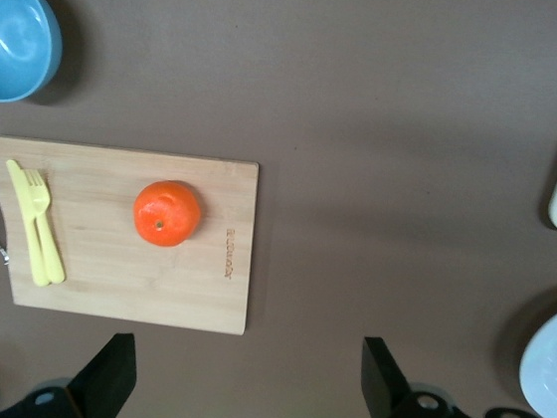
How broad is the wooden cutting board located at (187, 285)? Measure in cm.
Roughly 32.4 cm.
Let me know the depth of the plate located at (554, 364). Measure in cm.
Roughly 50.8 cm.
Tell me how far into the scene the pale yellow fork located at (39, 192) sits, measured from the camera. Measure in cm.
Roughly 47.4 cm.
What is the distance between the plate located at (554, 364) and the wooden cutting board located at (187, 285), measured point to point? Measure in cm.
Roughly 49.9 cm.
